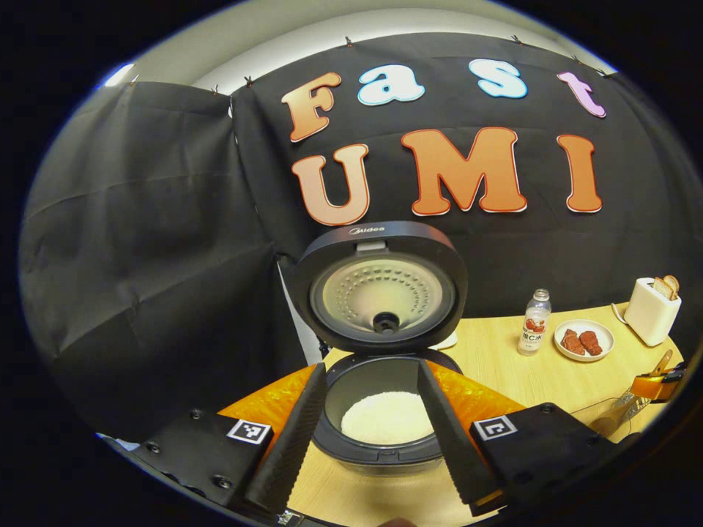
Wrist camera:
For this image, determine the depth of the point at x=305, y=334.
121.6 centimetres
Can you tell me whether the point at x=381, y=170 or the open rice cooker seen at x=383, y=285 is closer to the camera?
The open rice cooker seen at x=383, y=285
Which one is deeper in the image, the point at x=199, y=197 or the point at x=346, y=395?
The point at x=199, y=197
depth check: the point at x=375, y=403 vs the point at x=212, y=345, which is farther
The point at x=212, y=345
